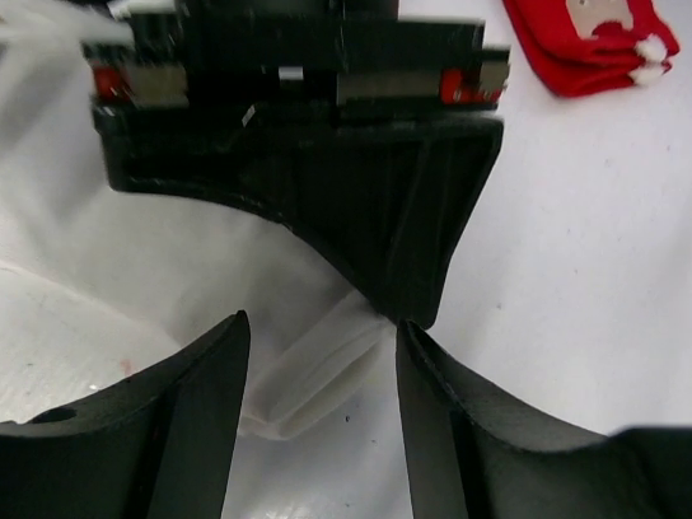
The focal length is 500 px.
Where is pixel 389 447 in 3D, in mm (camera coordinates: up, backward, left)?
(-72, -189, -17)

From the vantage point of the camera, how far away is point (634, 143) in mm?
257

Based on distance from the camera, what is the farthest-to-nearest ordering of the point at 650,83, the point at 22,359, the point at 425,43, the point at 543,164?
the point at 650,83
the point at 543,164
the point at 22,359
the point at 425,43

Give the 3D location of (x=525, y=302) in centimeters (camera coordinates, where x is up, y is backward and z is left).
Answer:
(-1.9, -21.9, -7.9)

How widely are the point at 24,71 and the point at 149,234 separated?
3.02 inches

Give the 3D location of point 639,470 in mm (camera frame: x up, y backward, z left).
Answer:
(-15, -34, -20)

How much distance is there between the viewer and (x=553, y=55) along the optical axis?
24.3 centimetres

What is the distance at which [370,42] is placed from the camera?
0.104 metres

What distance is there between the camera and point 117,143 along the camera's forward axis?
0.096 meters

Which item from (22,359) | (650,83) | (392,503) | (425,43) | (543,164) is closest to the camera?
(425,43)

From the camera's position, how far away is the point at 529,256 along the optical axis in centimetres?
22.5

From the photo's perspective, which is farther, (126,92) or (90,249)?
(90,249)

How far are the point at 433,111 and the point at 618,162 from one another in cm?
17.4

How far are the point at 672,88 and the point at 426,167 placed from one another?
0.222 meters

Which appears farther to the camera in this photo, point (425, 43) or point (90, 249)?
point (90, 249)

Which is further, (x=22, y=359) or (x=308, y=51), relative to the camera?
(x=22, y=359)

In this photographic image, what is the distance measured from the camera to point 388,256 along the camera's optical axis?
0.482 ft

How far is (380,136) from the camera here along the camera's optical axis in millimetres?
117

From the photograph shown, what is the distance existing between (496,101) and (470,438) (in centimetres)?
9.3

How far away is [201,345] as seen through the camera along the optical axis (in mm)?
117

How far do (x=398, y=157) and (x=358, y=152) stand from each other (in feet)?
0.039

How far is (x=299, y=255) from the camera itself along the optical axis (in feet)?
0.645

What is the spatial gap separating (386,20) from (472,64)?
0.087 feet
